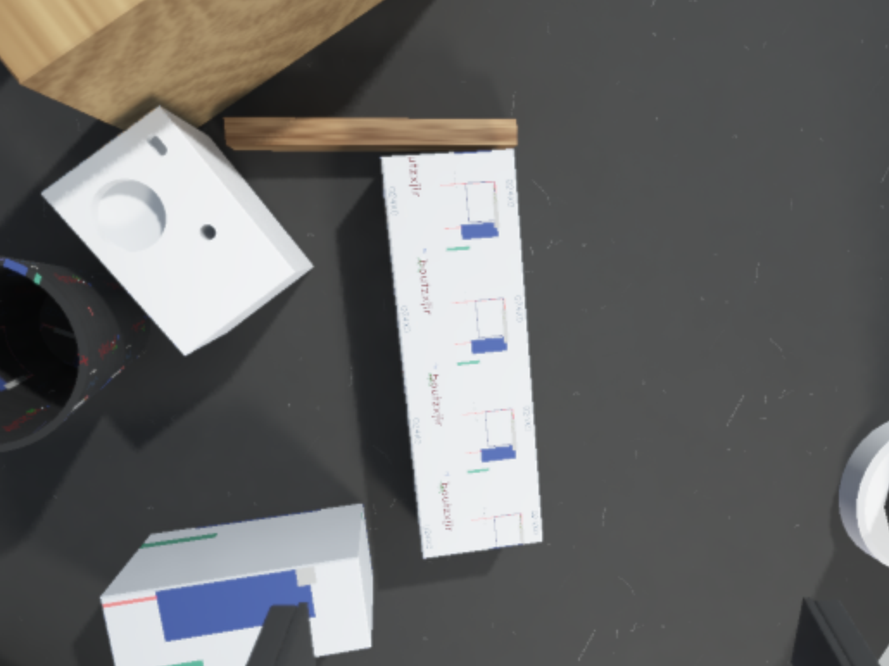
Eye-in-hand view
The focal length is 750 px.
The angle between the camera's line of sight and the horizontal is 82°.
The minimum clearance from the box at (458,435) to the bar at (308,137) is 0.2 inches.
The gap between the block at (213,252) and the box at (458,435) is 1.5 inches.
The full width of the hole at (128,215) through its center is 1.0 inches.
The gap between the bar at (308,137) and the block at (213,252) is 0.2 inches.
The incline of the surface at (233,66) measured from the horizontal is 90°.
